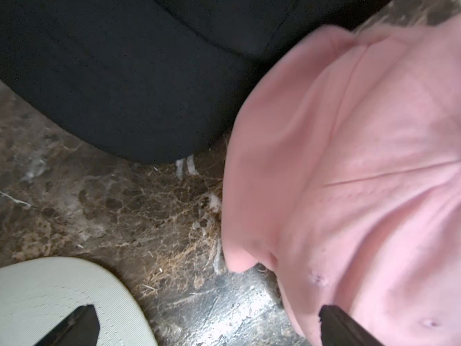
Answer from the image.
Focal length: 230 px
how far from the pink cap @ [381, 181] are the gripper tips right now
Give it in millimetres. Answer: 82 mm
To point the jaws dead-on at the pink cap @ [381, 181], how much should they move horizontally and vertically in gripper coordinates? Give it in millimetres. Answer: 62 mm to the right, 53 mm up
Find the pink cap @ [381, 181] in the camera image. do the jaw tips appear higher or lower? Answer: lower
